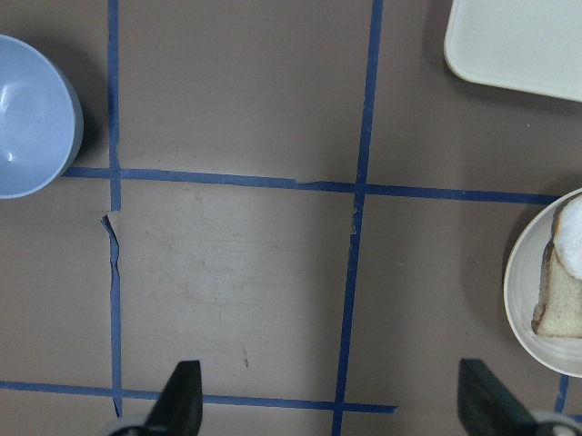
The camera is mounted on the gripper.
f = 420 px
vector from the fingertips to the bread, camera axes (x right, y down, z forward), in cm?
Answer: (25.0, 4.1, 25.8)
